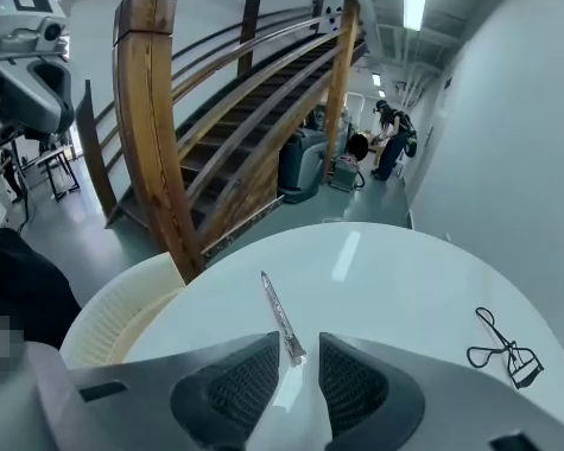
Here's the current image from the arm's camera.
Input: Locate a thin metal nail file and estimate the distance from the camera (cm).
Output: (276, 311), 13.7 centimeters
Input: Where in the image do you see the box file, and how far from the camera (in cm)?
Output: Not visible
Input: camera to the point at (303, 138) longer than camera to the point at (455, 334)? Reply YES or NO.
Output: YES
